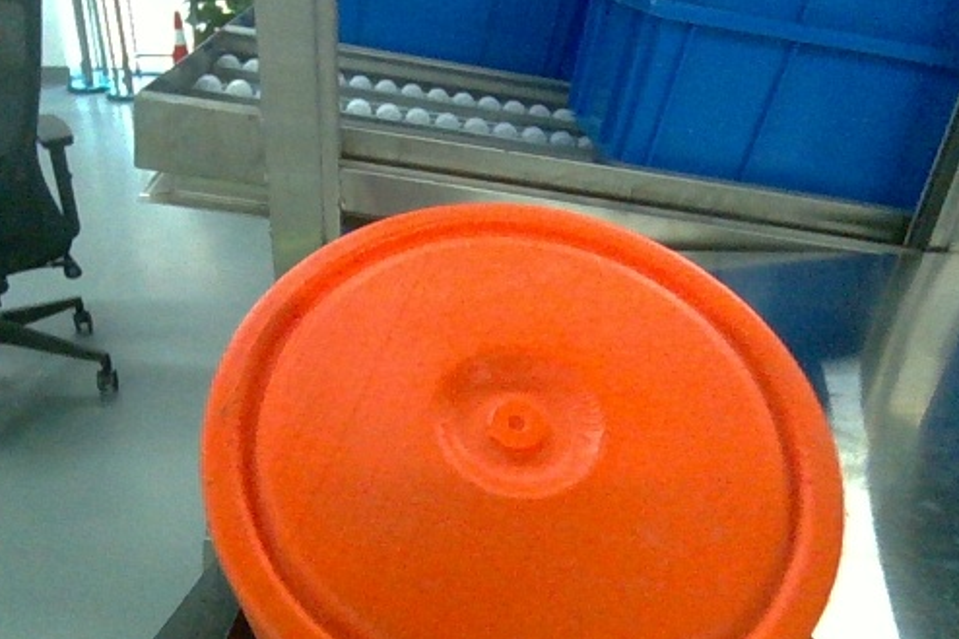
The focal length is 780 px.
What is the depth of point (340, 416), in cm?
6.2
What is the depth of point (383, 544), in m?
0.061
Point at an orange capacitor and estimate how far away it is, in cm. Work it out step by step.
Location: (523, 500)
Opposite edges: (248, 621), (794, 362)
Apparent size = √((794 − 248)² + (621 − 362)²) = 604 px
Real size ≈ 4.9 cm
Depth = focal length × real size / apparent size = 780 × 4.9 / 604 = 6.3 cm
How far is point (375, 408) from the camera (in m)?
0.062
